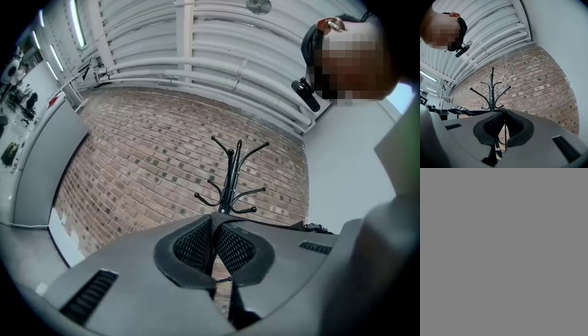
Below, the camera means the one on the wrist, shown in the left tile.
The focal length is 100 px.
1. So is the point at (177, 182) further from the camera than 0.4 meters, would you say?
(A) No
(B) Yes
B
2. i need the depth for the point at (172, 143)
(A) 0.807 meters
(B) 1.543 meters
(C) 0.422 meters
A
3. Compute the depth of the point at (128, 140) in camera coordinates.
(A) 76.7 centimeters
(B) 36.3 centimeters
A
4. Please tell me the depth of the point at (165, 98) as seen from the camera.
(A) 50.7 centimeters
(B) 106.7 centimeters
B
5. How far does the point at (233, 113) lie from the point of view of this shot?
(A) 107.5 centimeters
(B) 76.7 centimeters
A
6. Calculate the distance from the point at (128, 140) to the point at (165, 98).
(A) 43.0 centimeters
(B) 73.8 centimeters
B
